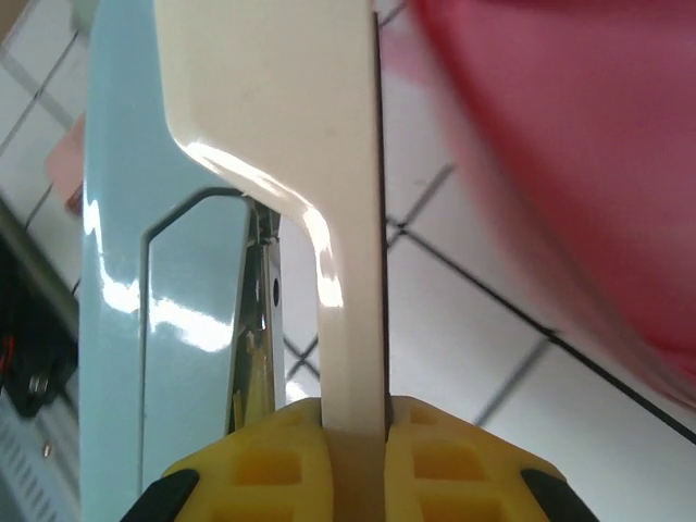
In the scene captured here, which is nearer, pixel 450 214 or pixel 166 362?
pixel 166 362

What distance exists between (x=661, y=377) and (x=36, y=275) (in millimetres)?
452

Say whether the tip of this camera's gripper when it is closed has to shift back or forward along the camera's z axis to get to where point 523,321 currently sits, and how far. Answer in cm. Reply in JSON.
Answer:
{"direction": "forward", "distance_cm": 13.1}

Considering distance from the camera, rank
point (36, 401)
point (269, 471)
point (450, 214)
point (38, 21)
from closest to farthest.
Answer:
point (269, 471) < point (450, 214) < point (36, 401) < point (38, 21)

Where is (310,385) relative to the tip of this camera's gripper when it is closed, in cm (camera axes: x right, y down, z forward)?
(-2.4, 3.8, 16.6)

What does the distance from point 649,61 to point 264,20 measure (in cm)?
24.0

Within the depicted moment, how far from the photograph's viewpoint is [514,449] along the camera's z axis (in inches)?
2.68

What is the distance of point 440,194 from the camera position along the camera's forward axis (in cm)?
25.4

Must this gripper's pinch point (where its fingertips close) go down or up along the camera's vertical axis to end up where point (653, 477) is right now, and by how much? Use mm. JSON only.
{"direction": "down", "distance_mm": 61}

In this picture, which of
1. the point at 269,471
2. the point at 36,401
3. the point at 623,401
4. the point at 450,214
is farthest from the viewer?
the point at 36,401

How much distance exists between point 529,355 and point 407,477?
181 mm

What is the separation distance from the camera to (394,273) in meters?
0.255

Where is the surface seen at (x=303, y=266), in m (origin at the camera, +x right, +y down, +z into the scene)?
(-0.028, 0.001, 0.276)

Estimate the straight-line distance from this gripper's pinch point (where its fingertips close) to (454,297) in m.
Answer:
0.159

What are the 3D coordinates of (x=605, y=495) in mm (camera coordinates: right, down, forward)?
(119, 106, 197)

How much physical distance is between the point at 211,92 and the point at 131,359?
0.050m

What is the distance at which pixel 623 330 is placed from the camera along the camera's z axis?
0.207m

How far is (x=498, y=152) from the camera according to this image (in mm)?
245

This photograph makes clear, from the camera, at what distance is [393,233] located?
260 mm

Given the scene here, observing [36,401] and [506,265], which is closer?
[506,265]

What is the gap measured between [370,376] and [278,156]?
0.038m

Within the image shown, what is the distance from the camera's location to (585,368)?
21.0cm

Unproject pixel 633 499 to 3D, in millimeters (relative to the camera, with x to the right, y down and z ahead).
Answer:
(130, 106, 193)

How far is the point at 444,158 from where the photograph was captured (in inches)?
10.10

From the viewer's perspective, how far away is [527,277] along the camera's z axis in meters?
0.227

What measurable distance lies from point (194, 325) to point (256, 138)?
0.035m

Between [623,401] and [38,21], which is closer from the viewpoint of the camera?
[623,401]
